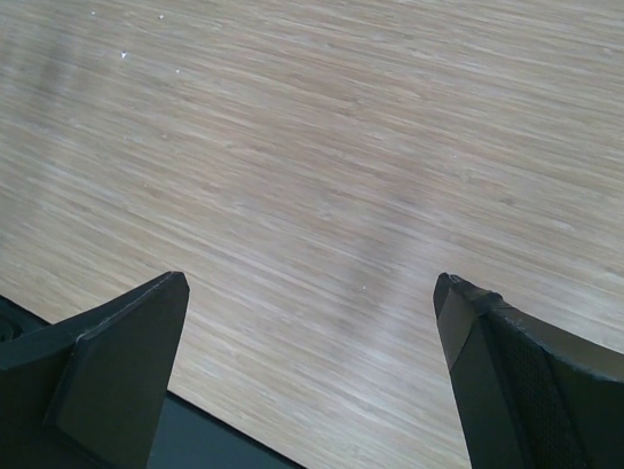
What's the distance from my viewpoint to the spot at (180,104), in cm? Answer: I'd say 40.8cm.
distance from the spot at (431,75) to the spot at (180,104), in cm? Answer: Roughly 22.1cm in a straight line.
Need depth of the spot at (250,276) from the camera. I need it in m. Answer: Around 0.373m.
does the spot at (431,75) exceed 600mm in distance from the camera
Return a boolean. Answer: false
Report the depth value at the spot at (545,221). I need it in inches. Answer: Roughly 12.3in.
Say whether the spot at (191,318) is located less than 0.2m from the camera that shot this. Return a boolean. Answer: false
